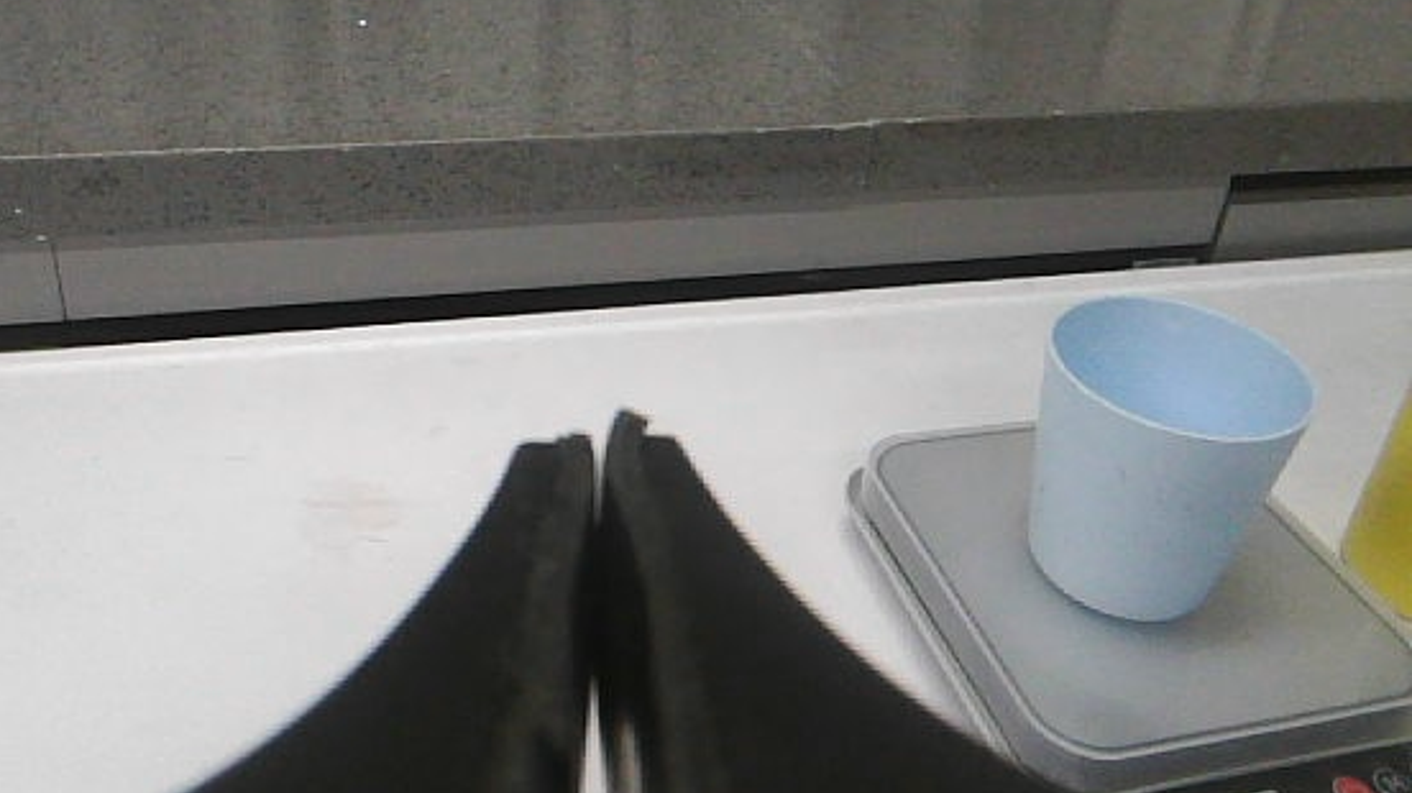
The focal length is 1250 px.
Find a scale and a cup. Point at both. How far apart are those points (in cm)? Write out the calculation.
Scale: at (1239, 727), depth ~ 36.6 cm
Cup: at (1198, 459), depth ~ 35.5 cm
Difference in the image plane ~ 8.1 cm
Depth difference = 36.6 - 35.5 = 1.1 cm
Total distance = sqrt(difference in the image plane**2 + depth difference**2) = sqrt(8.1**2 + 1.1**2) = 8.2 cm
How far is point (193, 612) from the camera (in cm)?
43.6
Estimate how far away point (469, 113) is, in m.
0.58
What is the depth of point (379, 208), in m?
0.56
